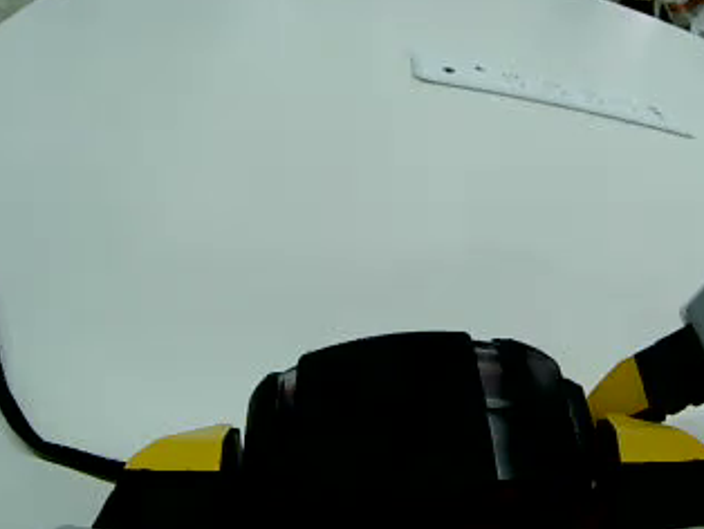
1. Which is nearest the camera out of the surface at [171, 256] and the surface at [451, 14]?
When the surface at [171, 256] and the surface at [451, 14] are compared by distance to the camera, the closer is the surface at [171, 256].
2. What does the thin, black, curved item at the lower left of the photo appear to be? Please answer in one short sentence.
It appears to be a cable.
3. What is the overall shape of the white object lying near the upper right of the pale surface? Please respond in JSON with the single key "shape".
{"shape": "long, narrow strip"}
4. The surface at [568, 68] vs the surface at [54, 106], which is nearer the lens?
In this photo, of the surface at [568, 68] and the surface at [54, 106], the one closer to the camera is the surface at [54, 106].
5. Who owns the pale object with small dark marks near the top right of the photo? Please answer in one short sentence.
The photo does not show who owns that object, so I cannot tell.
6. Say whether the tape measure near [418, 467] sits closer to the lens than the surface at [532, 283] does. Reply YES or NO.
YES.
